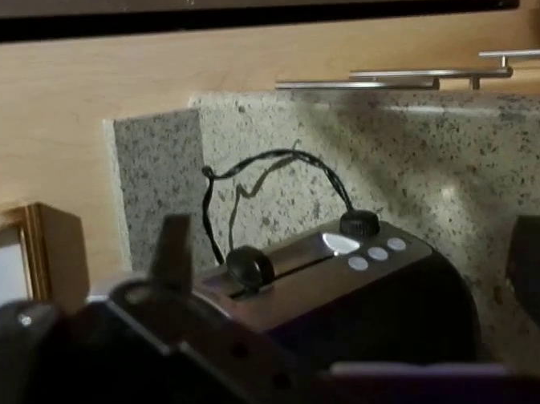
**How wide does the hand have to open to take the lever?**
2.9 centimeters

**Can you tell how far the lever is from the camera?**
35.9 centimeters

